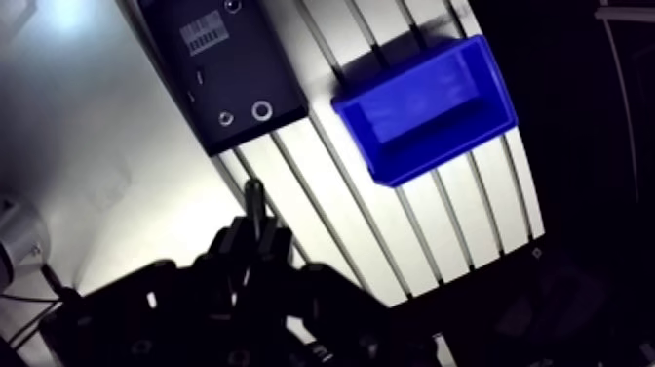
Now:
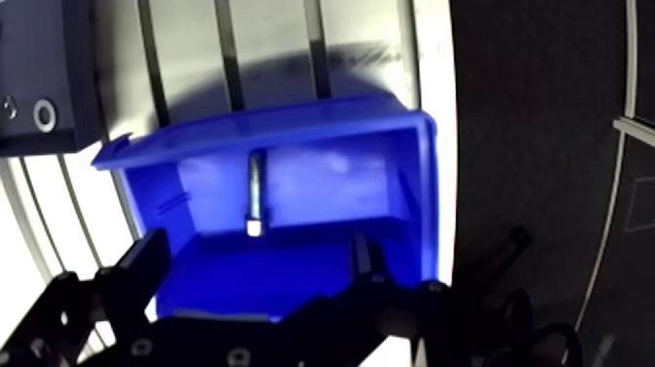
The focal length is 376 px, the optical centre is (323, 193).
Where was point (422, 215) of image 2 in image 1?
[493, 75]
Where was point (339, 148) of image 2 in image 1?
[440, 72]
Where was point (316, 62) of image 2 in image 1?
[415, 35]
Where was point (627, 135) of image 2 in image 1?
[610, 21]
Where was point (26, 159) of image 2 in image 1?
[241, 147]
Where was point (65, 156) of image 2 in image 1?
[278, 132]
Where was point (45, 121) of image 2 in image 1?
[263, 114]
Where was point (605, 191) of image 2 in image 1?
[612, 76]
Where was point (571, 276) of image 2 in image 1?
[614, 159]
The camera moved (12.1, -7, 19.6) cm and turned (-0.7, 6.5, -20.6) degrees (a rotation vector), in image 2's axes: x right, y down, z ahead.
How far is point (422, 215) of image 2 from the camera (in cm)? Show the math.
Match in image 1: (493, 75)
Lens distortion: too large to triangulate
Depth ≈ 15.3 cm
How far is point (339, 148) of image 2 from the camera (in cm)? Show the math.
Match in image 1: (440, 72)
Lens distortion: too large to triangulate
Depth ≈ 21.4 cm
